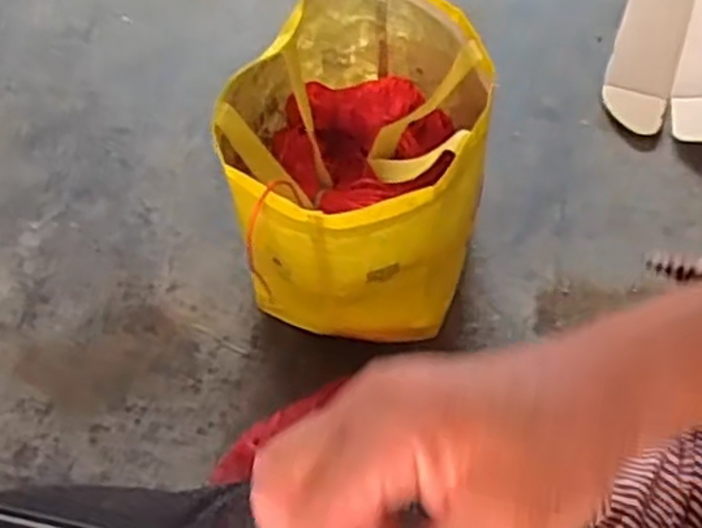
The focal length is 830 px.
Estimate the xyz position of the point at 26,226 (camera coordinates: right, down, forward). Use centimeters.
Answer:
(-35.8, -4.2, 92.3)

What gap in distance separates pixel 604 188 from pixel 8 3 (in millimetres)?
788

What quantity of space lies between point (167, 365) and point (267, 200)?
0.28 meters

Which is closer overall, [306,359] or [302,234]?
[302,234]

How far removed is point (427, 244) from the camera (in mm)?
691

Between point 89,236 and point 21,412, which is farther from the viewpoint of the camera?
point 89,236

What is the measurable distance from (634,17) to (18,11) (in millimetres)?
785

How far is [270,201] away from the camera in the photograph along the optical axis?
2.023ft

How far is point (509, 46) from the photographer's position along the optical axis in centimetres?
99.5

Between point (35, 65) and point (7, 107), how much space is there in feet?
0.21

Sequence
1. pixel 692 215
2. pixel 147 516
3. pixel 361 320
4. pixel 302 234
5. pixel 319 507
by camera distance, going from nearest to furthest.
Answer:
1. pixel 319 507
2. pixel 147 516
3. pixel 302 234
4. pixel 361 320
5. pixel 692 215

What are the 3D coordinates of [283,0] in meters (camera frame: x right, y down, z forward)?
(-0.089, -0.347, 1.082)

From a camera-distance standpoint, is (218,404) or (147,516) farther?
(218,404)

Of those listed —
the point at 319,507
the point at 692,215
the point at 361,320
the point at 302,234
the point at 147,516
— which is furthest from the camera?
the point at 692,215

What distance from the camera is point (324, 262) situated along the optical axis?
2.212ft

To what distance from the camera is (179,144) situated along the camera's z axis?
3.154 ft

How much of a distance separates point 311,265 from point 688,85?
0.53 meters

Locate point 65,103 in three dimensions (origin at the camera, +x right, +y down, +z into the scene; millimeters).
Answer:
(-343, -193, 1001)

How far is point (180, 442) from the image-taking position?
2.593ft

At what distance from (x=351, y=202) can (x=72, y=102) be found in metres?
0.46

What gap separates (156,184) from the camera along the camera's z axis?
938mm

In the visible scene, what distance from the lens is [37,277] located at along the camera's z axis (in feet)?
2.90

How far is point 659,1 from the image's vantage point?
1031 mm
